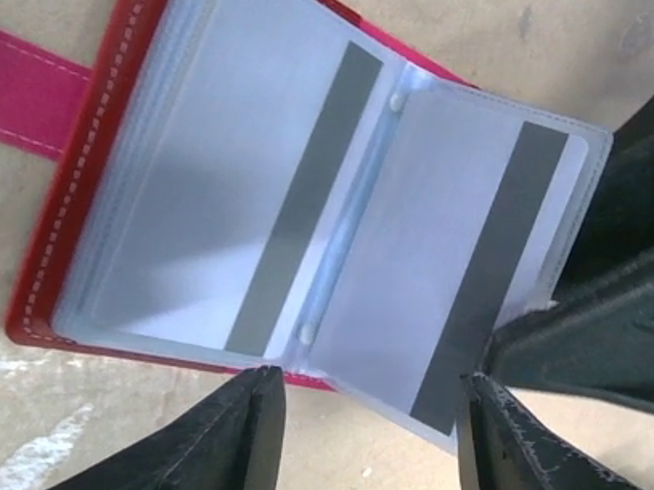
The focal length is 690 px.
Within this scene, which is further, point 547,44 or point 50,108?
point 547,44

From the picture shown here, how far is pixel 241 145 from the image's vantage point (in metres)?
0.169

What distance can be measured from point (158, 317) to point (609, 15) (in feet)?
0.618

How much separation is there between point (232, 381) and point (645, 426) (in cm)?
28.4

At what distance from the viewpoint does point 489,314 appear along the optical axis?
16.8 centimetres

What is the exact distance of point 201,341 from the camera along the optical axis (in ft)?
0.584

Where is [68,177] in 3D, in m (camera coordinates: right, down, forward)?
(-0.056, -0.015, 0.159)

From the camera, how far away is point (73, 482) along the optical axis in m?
0.088

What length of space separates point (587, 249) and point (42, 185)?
139mm

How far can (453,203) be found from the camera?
0.585 feet

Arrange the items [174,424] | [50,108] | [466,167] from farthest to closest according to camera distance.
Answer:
[466,167] → [50,108] → [174,424]

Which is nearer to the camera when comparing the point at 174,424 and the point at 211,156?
the point at 174,424

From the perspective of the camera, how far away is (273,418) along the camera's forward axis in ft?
0.443

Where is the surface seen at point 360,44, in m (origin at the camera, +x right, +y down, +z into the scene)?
(0.009, -0.051, 0.179)

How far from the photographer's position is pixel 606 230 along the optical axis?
7.27 inches

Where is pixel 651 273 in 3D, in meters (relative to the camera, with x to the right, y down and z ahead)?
(0.073, 0.006, 0.148)

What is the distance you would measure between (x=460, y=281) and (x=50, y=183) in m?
0.099

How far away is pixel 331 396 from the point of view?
22.1 cm

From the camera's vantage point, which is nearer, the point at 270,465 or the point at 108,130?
the point at 270,465

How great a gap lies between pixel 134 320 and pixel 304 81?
0.231ft

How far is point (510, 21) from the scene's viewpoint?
219mm

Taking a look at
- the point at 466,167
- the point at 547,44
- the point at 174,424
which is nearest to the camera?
the point at 174,424

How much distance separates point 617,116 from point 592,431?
14.8 cm
